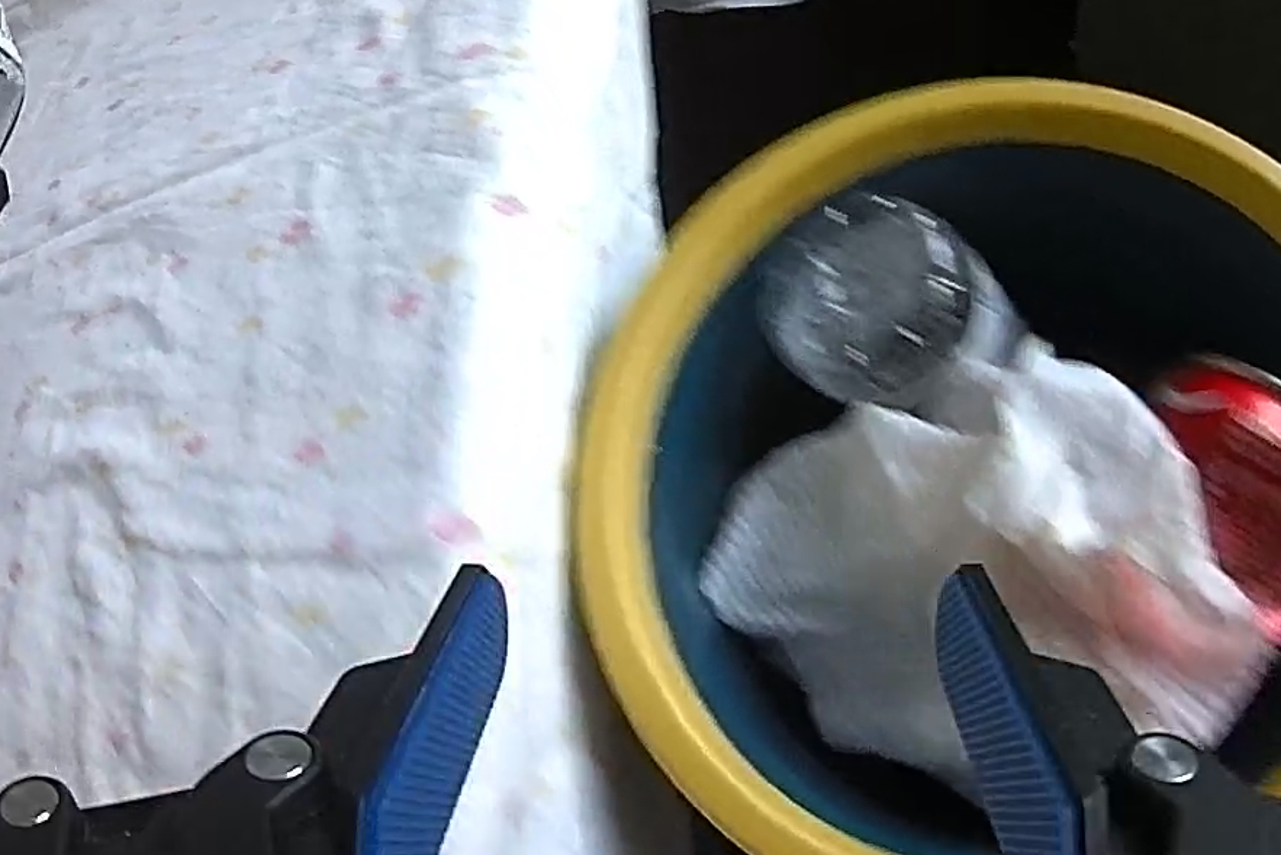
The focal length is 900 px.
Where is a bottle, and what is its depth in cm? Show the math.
Position in the image: (878, 299)
Edges: (798, 376), (936, 218)
Span in pixels = √((936 − 798)² + (376 − 218)²) = 210 px
True span ≈ 6.0 cm
Depth = focal length × true span / span in pixels = 900 × 6.0 / 210 = 25.7 cm
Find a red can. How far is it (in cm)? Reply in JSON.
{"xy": [1267, 430], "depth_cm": 19.6}
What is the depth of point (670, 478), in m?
0.247
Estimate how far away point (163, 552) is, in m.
0.193
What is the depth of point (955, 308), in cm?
23.7
